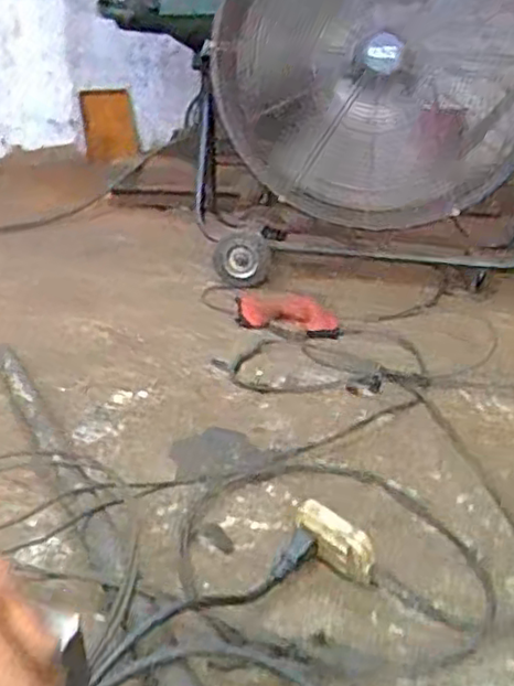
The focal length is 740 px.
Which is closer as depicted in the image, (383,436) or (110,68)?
(383,436)

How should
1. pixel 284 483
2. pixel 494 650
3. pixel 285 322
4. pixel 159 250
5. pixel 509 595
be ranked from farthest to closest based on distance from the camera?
1. pixel 159 250
2. pixel 285 322
3. pixel 284 483
4. pixel 509 595
5. pixel 494 650

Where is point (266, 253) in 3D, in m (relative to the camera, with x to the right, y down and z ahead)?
(0.020, -0.194, 1.580)

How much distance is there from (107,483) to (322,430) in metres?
0.306

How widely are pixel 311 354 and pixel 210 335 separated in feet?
0.677

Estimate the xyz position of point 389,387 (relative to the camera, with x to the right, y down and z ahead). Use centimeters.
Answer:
(18.9, 6.3, 106.2)

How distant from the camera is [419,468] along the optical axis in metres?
0.877

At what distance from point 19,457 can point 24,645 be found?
21.67 inches

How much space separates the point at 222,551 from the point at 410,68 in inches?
40.97

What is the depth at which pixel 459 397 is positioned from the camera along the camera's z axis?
3.480 ft

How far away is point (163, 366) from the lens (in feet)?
3.706

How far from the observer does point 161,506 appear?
78.7 centimetres

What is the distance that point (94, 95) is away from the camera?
2.644m

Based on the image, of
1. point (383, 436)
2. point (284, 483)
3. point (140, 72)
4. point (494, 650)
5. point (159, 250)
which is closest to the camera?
point (494, 650)

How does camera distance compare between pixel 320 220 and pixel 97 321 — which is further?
pixel 320 220

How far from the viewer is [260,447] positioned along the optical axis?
0.923m

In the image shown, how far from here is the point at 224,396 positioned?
41.71 inches

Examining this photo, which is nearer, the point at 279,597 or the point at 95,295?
the point at 279,597

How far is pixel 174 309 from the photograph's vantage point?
143.2cm

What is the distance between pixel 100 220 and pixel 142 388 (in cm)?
122.3

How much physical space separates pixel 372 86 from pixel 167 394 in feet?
2.508

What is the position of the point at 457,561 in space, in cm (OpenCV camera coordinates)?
(19.2, 21.0, 73.0)

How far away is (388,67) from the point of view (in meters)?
1.380
